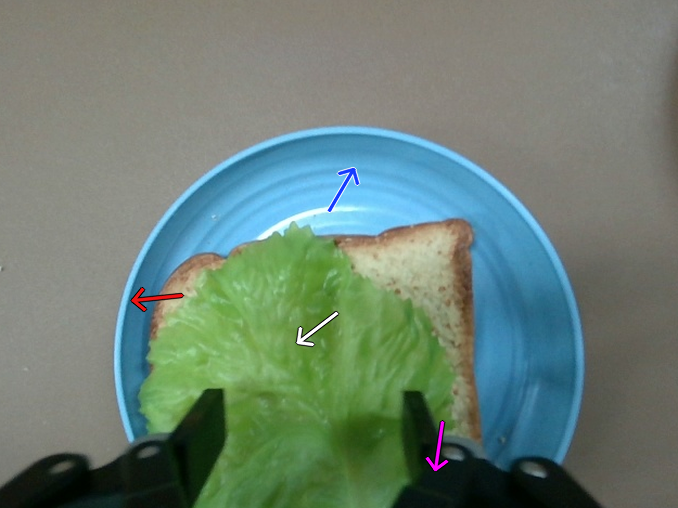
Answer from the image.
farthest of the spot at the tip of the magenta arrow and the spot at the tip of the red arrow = the spot at the tip of the red arrow
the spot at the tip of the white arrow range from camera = 168 millimetres
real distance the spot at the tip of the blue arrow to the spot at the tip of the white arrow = 82 millimetres
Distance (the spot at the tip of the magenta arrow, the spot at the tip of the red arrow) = 146 millimetres
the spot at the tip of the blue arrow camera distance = 193 millimetres
